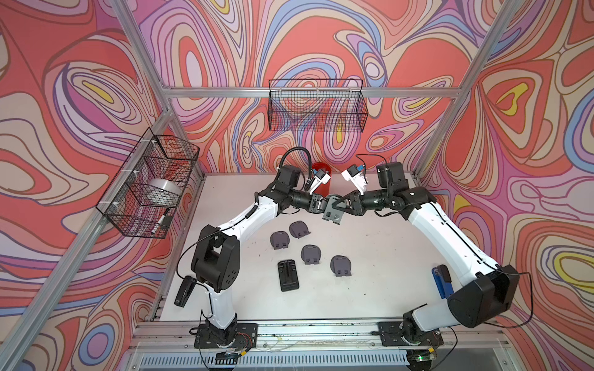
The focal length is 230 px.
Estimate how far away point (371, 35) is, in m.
0.79
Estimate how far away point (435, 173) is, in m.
1.11
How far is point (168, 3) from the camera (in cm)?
70.8
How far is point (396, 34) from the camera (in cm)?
79.0
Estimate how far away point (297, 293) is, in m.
0.85
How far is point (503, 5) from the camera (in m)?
0.71
